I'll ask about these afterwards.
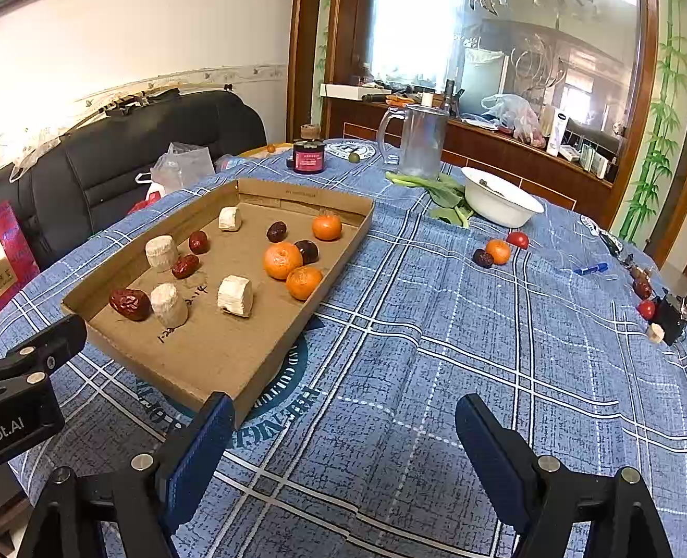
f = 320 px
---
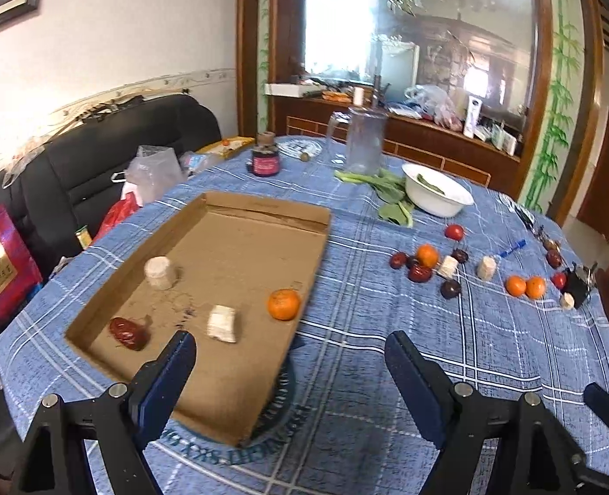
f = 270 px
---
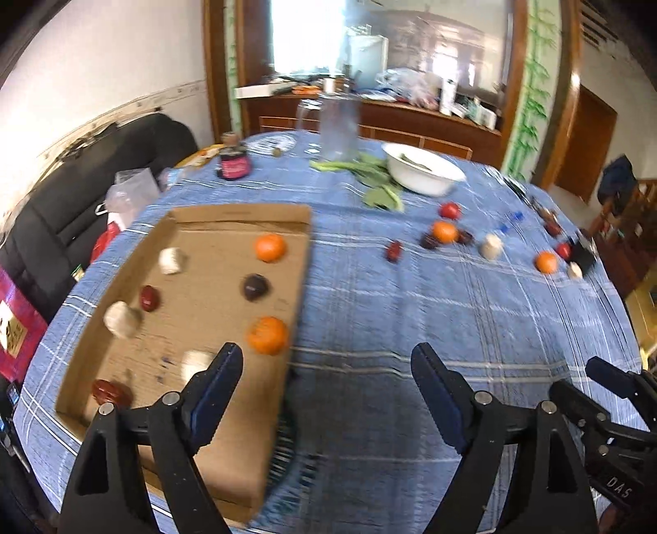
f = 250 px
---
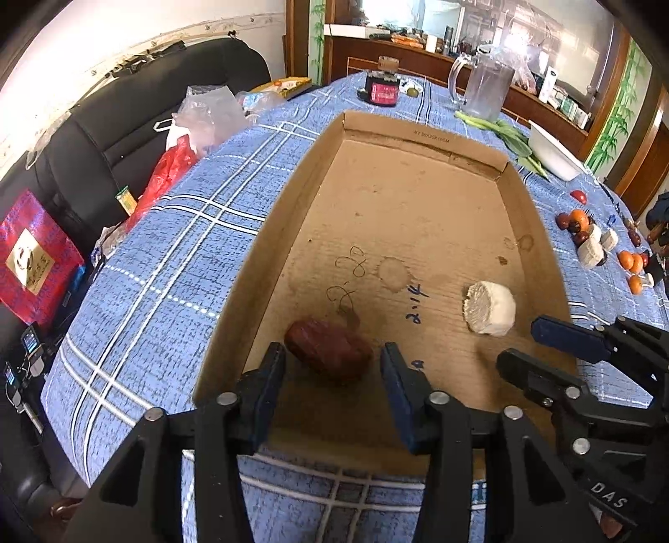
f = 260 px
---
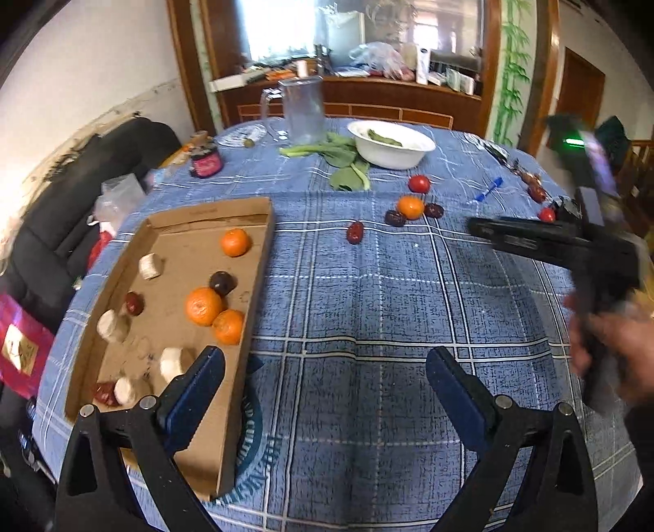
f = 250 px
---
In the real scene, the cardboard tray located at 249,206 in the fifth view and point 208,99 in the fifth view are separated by 141.9 cm, point to point.
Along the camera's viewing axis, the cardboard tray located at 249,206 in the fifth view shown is 29.4 cm out.
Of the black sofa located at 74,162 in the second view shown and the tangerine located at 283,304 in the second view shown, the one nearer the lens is the tangerine.
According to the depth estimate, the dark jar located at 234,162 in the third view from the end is 40.8 cm from the camera.
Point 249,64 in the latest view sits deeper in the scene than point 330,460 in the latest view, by 78.2 cm.
